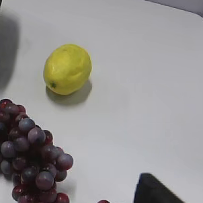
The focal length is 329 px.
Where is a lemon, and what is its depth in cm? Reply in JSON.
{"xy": [66, 68], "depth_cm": 40.7}
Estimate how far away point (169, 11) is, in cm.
62.5
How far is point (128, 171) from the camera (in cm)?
38.3
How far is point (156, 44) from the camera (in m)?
0.549
